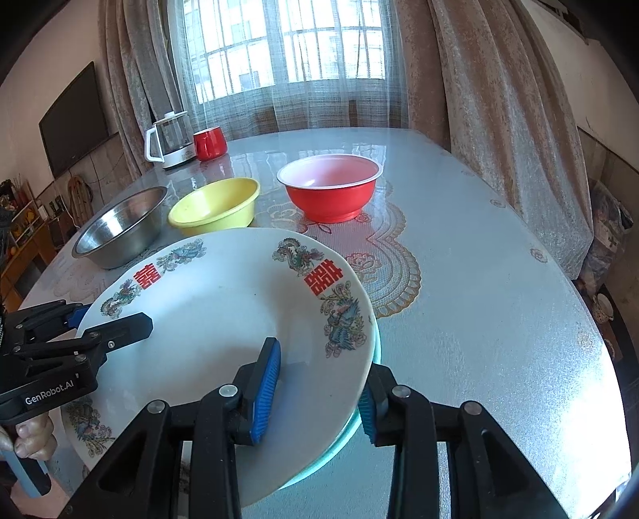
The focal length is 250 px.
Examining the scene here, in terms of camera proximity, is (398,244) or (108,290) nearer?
(108,290)

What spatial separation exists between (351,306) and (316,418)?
58 mm

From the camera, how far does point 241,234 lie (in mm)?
183

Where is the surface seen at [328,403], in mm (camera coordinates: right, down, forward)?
(6, 50, 89)

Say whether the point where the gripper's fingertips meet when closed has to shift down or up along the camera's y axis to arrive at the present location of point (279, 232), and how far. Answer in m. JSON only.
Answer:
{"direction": "up", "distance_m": 0.070}

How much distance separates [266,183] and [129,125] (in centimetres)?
118.6

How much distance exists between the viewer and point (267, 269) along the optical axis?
17.1 centimetres

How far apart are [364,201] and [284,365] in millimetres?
186

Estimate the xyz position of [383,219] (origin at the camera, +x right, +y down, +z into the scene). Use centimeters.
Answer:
(7.8, -6.6, 26.2)

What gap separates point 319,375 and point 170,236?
293 millimetres

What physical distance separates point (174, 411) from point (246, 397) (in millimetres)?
28

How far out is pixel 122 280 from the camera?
157 millimetres

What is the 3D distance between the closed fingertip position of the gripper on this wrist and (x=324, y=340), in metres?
0.010

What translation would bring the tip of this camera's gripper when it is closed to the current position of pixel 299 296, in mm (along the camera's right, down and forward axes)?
(-10, -25, 22)

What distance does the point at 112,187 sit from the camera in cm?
118.9

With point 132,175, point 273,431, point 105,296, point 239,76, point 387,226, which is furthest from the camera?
point 132,175

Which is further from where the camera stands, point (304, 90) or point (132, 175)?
point (132, 175)

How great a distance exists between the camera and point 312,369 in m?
0.114

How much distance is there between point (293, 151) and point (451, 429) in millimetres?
577

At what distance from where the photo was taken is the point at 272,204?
1.035 ft

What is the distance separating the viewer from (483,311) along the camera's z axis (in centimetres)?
16.0

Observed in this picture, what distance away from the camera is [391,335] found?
0.521 feet

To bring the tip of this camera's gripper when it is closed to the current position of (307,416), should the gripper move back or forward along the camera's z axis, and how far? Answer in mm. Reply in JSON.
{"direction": "back", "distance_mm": 40}

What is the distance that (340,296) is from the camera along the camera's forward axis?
0.131 metres

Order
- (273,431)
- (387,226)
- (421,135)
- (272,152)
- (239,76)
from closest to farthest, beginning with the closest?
(273,431), (387,226), (272,152), (421,135), (239,76)

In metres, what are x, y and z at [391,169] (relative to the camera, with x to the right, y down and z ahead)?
(0.134, -0.189, 0.378)

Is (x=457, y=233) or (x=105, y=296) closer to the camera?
(x=105, y=296)
